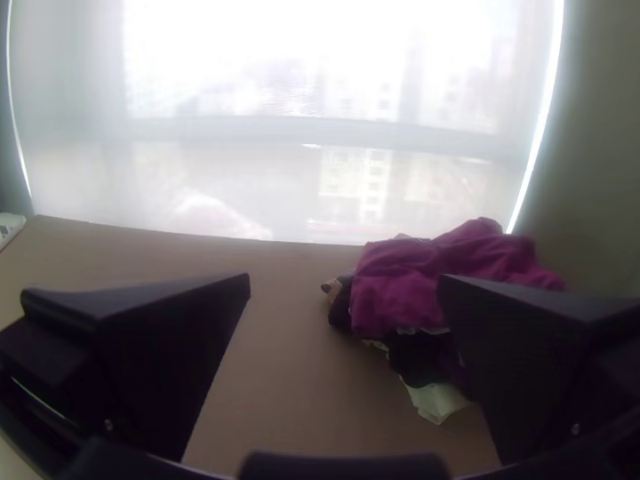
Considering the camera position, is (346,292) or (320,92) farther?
(320,92)

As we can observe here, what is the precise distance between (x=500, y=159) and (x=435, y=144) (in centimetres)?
20.1

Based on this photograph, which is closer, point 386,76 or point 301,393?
point 301,393

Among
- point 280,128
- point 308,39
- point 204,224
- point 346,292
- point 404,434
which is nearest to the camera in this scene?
point 404,434

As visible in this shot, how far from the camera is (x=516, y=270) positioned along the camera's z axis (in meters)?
0.33

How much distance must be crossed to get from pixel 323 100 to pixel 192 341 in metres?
0.68

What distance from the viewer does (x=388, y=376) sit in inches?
15.32

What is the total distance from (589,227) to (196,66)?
103.3 cm

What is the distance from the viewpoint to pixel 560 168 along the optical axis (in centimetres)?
58.4

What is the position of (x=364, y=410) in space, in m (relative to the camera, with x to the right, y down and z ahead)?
(0.052, 0.221, 0.347)

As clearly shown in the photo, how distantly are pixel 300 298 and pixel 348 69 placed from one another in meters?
0.50

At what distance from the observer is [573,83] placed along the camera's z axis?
472 millimetres

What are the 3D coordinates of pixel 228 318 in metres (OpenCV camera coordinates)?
(-0.030, 0.026, 0.095)

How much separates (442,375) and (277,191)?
61.7 centimetres

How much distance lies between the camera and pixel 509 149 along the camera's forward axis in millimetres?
676

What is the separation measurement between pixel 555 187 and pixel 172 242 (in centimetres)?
94.3

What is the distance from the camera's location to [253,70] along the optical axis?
622mm

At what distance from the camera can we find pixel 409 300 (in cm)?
34.0

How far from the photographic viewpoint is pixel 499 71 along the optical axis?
56.2cm

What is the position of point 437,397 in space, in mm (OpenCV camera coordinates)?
(141, 203, 327)

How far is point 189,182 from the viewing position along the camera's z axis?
2.653 feet

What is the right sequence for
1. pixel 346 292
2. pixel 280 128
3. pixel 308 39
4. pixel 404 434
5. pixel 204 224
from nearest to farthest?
pixel 404 434 < pixel 346 292 < pixel 308 39 < pixel 280 128 < pixel 204 224

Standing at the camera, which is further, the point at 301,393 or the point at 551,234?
the point at 551,234
